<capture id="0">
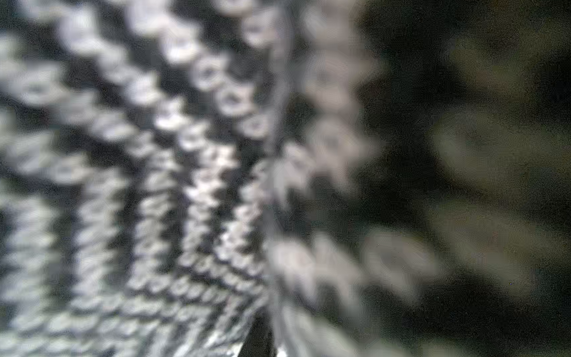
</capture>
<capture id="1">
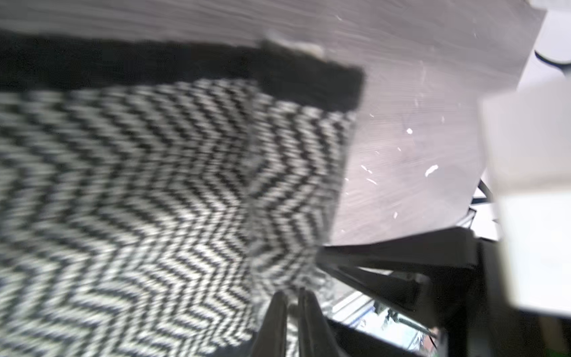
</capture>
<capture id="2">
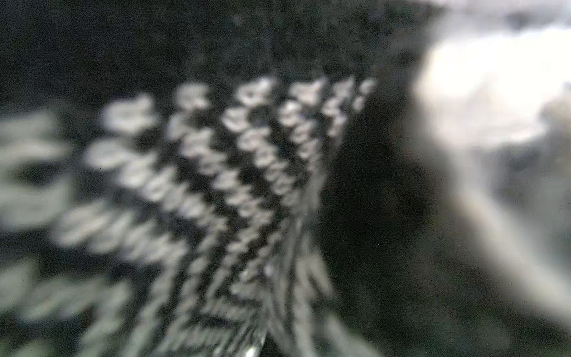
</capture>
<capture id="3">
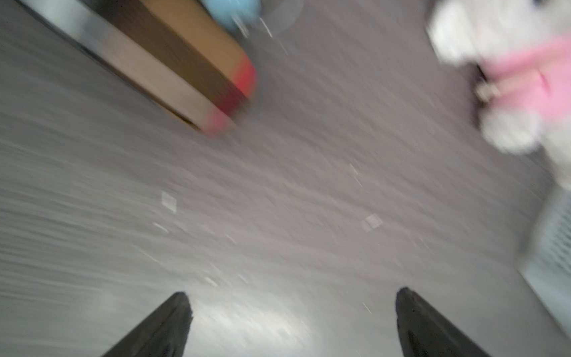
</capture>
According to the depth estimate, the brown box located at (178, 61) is 13 centimeters from the camera.
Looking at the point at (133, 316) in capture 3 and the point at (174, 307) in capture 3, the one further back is the point at (133, 316) in capture 3.
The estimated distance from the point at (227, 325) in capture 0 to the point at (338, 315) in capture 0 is 5 centimeters.
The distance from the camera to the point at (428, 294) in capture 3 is 27 centimeters.
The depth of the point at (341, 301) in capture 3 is 22 centimeters.
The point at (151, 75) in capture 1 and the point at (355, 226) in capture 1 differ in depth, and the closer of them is the point at (151, 75) in capture 1.
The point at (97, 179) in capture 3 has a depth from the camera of 15 centimeters.
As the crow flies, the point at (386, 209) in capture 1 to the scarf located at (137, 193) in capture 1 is 28 centimeters.
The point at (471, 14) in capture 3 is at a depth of 23 centimeters.
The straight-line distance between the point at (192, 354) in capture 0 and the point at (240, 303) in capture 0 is 3 centimeters.
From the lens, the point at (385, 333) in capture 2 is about 7 centimeters away.
